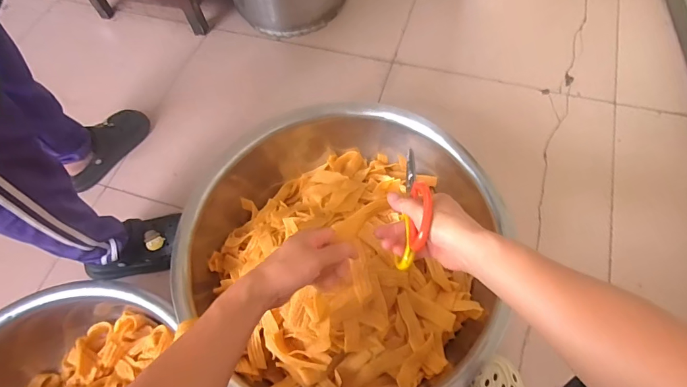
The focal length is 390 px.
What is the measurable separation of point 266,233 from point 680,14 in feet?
4.22

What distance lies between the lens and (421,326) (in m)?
0.69

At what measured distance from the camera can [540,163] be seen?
943 millimetres

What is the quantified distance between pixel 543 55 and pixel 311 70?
66.6cm

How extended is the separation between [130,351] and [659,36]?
1.53 meters

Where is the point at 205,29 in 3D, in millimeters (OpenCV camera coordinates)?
(-428, -507, 1218)

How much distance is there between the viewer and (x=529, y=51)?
1.12 metres

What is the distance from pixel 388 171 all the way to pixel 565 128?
0.48 meters

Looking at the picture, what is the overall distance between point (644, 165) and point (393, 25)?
790 millimetres

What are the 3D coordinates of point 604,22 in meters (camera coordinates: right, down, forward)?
(0.776, -0.506, 1.153)

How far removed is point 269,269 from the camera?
1.362 ft

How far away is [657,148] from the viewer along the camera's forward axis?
923mm

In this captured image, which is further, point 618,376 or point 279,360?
point 279,360

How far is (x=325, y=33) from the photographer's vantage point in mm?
1230

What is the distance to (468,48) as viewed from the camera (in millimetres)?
1178

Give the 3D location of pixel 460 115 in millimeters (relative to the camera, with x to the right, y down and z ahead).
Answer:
(310, -205, 1026)

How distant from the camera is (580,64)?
42.34 inches

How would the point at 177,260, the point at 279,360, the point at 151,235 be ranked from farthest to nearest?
the point at 151,235 → the point at 177,260 → the point at 279,360

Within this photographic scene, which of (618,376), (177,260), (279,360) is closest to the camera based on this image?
(618,376)

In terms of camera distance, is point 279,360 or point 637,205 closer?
point 279,360

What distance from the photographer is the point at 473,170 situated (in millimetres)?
752

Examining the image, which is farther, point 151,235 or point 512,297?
point 151,235

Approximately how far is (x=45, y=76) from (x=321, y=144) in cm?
83.5
